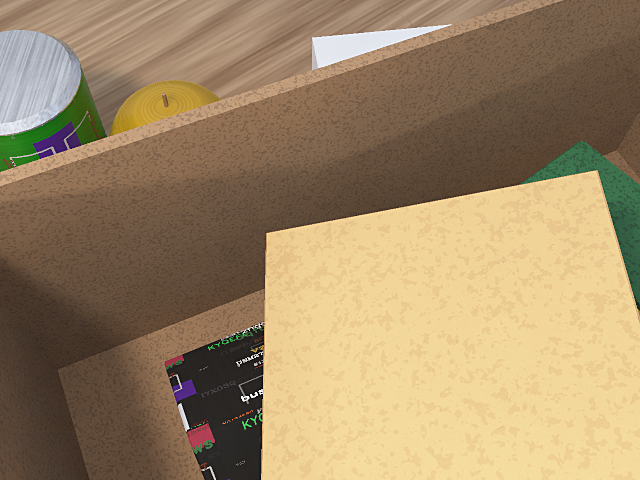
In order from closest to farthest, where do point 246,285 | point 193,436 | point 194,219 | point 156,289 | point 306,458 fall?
point 306,458, point 193,436, point 194,219, point 156,289, point 246,285

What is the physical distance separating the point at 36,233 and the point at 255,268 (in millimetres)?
138

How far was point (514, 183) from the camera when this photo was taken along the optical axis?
18.78 inches

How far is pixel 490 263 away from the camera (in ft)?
0.944

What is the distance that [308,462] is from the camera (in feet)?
0.879

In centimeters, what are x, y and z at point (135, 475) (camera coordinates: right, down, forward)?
(-9.7, 12.4, 38.9)

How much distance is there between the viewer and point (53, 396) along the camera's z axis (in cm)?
37.7

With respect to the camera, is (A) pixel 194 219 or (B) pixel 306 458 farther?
(A) pixel 194 219

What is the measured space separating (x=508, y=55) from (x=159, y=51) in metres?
0.290

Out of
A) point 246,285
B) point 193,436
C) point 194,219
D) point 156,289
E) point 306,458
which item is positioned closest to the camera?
point 306,458

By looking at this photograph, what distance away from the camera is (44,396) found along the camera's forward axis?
35.5cm

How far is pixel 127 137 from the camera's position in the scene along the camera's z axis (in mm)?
293

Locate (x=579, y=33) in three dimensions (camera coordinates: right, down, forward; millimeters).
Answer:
(129, -103, 366)

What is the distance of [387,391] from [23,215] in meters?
0.162

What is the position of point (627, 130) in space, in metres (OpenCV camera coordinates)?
(0.203, -0.072, 0.485)

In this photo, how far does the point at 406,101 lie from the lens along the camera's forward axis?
35.0 centimetres

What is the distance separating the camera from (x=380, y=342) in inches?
11.18

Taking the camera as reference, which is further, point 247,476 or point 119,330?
point 119,330

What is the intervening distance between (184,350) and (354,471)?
0.188m

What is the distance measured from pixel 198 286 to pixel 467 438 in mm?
199

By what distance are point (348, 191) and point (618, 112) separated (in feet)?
0.620

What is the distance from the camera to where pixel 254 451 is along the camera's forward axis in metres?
0.312

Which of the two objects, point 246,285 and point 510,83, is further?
point 246,285
